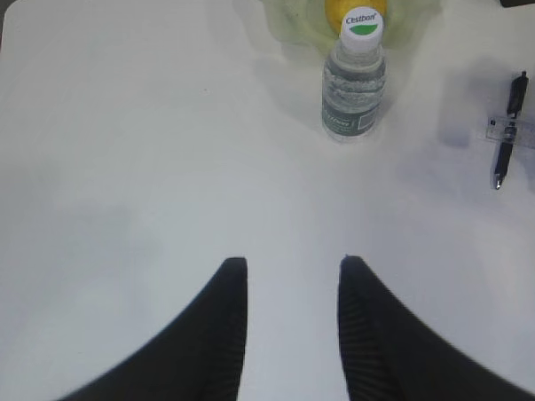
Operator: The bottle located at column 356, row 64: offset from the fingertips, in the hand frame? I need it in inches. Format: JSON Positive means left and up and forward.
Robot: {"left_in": -2.2, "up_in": 1.1, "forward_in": 10.5}
